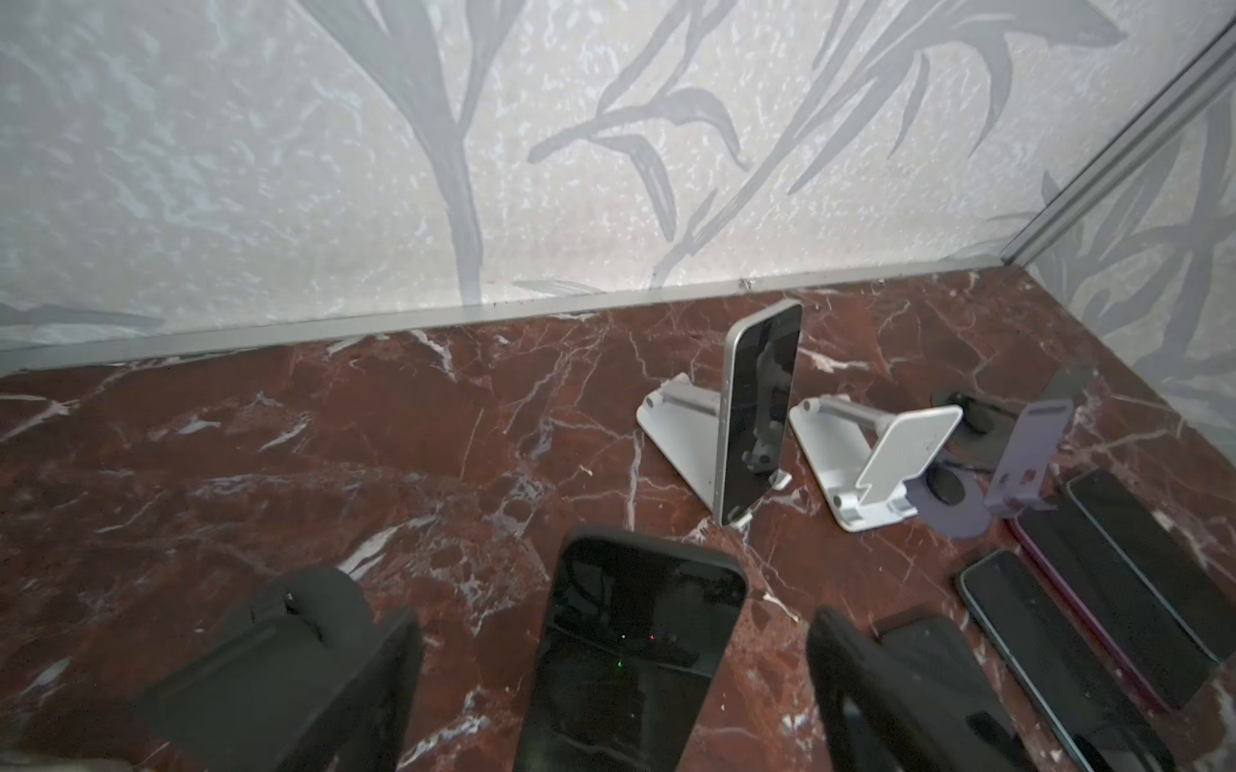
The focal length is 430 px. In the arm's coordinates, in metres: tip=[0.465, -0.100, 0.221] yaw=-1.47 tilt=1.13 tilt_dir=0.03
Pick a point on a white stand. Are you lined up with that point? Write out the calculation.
White stand: at (889, 453)
Going straight down, the gripper lands at: (571, 687)
Offset right in the picture ≈ 0.229 m
Offset up in the picture ≈ 0.140 m
Picture right, in the arm's axes = (cos(yaw), sin(yaw)) = (cos(-1.47), sin(-1.47)) = (0.101, -0.995)
Picture up, in the arm's axes = (-sin(yaw), cos(yaw)) = (0.995, 0.101)
Move = offset right * picture right + offset up * picture up = 0.229 * (0.101, -0.995) + 0.140 * (0.995, 0.101) = (0.162, -0.214) m
Target = tip + move = (0.465, -0.100) + (0.162, -0.214) = (0.627, -0.314) m
Length of the move = sqrt(0.162^2 + (-0.214)^2) = 0.268 m
Lined up (within 0.02 m)? 0.268 >= 0.02, so no
